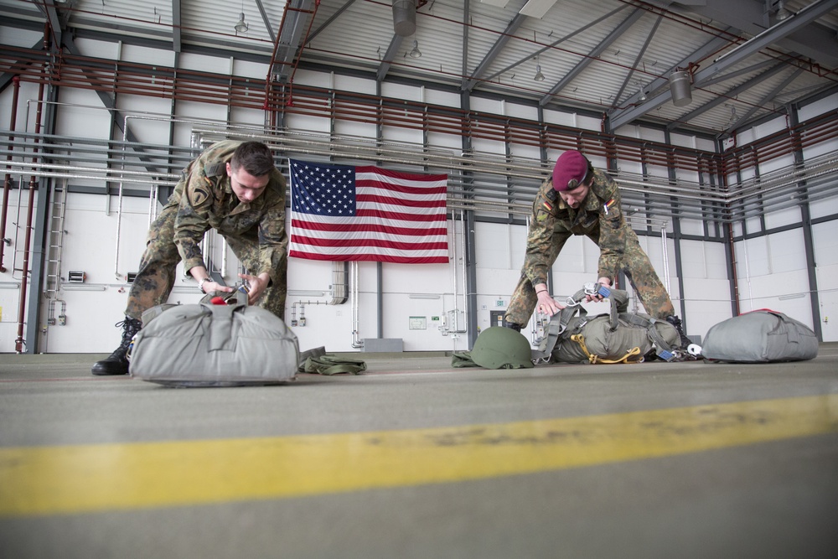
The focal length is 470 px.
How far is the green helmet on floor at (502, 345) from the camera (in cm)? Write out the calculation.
Opposite edges: (470, 350), (531, 350)
Actual span ~ 34.4 cm
Span in pixels = 531 - 470 = 61 px
Depth = focal length * actual span / span in pixels = 470 * 34.4 / 61 = 265.0 cm
